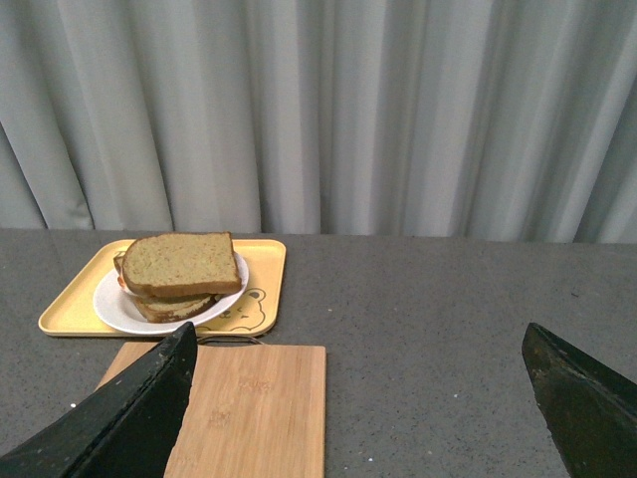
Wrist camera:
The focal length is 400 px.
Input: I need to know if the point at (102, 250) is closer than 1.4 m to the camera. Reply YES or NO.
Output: YES
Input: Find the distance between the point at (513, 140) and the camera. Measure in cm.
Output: Maybe 65.7 cm.
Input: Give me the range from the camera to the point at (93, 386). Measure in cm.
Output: 43.7 cm.
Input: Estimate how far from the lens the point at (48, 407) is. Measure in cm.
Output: Maybe 41.4 cm.
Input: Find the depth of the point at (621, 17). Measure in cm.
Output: It's about 55.3 cm away.
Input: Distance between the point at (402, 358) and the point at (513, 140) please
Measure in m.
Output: approx 0.425 m
